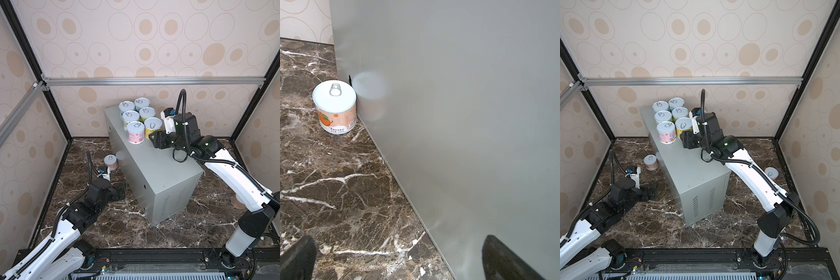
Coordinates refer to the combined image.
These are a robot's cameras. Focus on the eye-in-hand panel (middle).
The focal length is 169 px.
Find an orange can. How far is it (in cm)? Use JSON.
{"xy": [334, 107], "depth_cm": 30.0}
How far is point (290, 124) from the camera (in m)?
0.333
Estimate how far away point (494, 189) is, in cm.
13.8
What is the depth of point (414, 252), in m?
0.270
